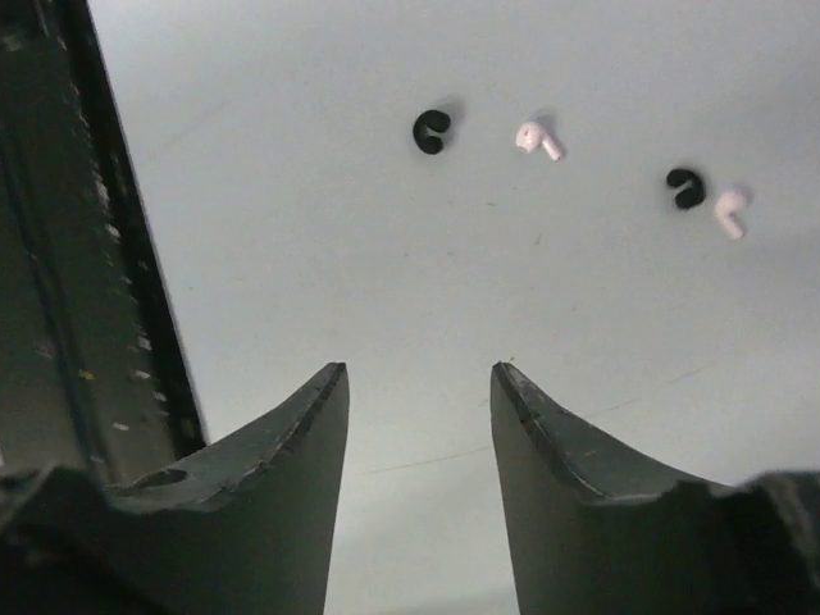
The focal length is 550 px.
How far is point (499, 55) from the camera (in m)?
0.348
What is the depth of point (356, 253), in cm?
35.8
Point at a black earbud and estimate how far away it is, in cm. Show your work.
Location: (433, 121)
Edges: (424, 151), (436, 111)
Apparent size = √((436 - 424)² + (151 - 111)²) = 42 px
Physical size ≈ 2.6 cm
Distance from the camera = focal length × physical size / apparent size = 550 × 2.6 / 42 = 34.0 cm
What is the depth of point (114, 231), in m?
0.360
